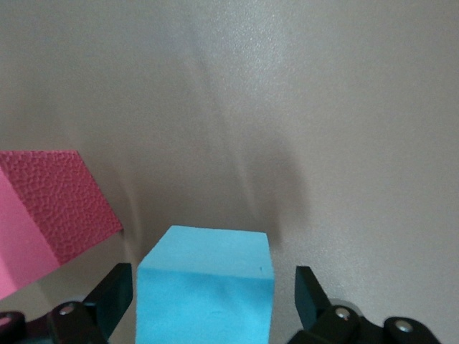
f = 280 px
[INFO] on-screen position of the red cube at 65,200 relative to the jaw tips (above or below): above
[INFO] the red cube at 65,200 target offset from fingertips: left by 77 millimeters / up by 50 millimeters / back by 15 millimeters
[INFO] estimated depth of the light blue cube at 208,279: 121 millimeters
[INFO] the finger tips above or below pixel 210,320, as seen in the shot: above
